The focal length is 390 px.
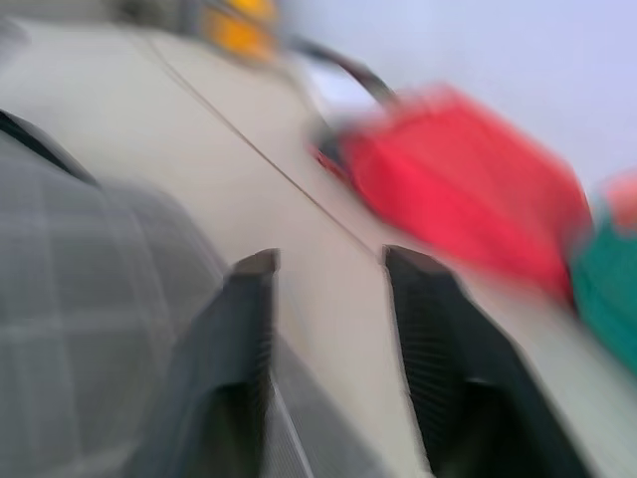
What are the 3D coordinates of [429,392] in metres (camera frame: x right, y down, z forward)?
(0.021, 0.027, 0.069)

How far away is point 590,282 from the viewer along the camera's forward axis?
0.269 meters

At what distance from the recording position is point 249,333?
6.7 cm

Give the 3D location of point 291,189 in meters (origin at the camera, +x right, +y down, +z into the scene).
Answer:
(-0.019, -0.042, 0.339)

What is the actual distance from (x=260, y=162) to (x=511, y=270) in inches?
9.14

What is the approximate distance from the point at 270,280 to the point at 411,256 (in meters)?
0.033

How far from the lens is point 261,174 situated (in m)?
0.348

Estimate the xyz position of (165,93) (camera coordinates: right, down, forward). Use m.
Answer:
(-0.168, -0.166, 0.445)

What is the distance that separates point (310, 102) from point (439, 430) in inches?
19.80

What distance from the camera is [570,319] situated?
28.7 centimetres

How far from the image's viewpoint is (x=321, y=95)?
0.511 metres

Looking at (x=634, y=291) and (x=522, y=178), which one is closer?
(x=634, y=291)

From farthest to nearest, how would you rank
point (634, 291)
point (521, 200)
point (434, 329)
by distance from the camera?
point (521, 200) > point (634, 291) > point (434, 329)

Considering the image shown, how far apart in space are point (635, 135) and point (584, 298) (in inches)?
13.19

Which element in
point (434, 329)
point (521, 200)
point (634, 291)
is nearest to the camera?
point (434, 329)

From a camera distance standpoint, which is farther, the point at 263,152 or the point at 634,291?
the point at 263,152

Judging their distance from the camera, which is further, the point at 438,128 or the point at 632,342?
the point at 438,128

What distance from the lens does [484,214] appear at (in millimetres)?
298

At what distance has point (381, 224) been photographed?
1.077 ft

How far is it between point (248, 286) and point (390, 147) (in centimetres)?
26.4

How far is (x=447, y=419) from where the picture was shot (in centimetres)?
6.4

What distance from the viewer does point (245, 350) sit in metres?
0.065

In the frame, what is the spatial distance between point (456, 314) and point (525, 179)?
36.6 cm
